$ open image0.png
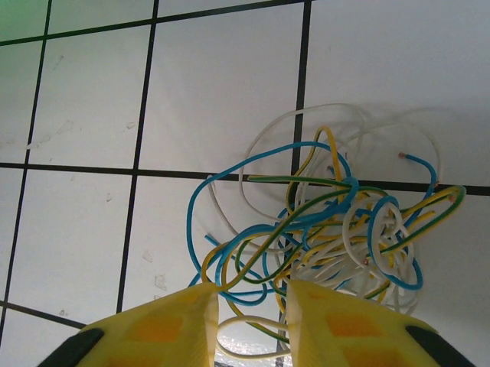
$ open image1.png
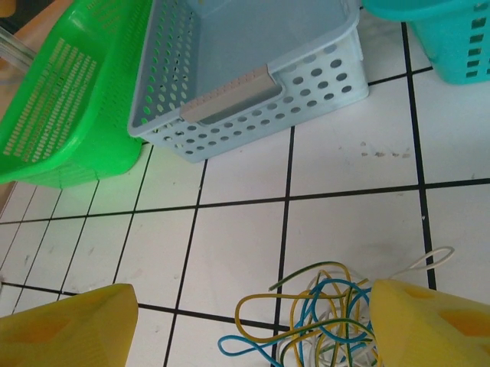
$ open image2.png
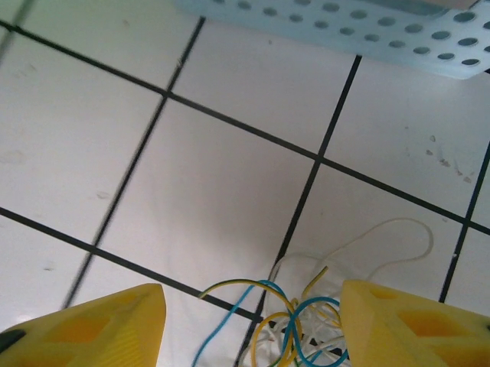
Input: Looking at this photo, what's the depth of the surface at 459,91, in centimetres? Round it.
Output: 19 cm from the camera.
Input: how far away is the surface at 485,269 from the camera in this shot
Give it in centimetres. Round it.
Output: Maybe 18 cm.
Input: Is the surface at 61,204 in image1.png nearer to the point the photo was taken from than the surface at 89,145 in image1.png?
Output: no
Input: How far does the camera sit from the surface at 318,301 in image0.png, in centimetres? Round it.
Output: I'd say 8 cm.
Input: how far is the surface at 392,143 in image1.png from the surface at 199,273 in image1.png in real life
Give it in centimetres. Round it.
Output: roughly 19 cm
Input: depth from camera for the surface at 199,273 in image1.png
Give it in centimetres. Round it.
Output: Its depth is about 27 cm.
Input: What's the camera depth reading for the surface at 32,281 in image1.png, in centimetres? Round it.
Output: About 42 cm.
